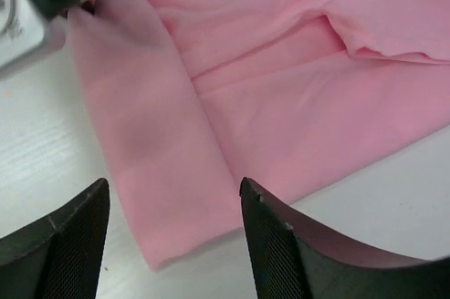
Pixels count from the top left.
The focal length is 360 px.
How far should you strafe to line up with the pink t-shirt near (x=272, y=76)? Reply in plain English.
My estimate is 0.081 metres to the right.
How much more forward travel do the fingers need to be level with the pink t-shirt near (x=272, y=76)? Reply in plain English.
Close to 0.150 metres.
